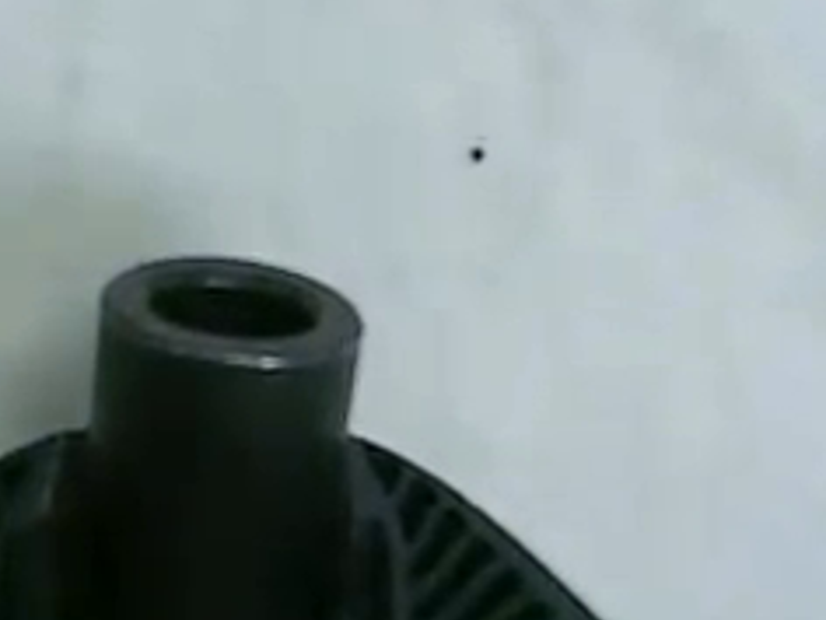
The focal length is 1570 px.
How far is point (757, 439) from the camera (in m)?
0.13
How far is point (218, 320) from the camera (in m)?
0.12
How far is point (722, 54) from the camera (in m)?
0.13
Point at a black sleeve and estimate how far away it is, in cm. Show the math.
Position in the image: (225, 380)
Endpoints: (62, 512), (351, 536)
Apparent size = sqrt((351 - 62)^2 + (536 - 512)^2) = 290 px
Physical size: about 2.2 cm
Depth = focal length * physical size / apparent size = 1570 * 2.2 / 290 = 11.9 cm
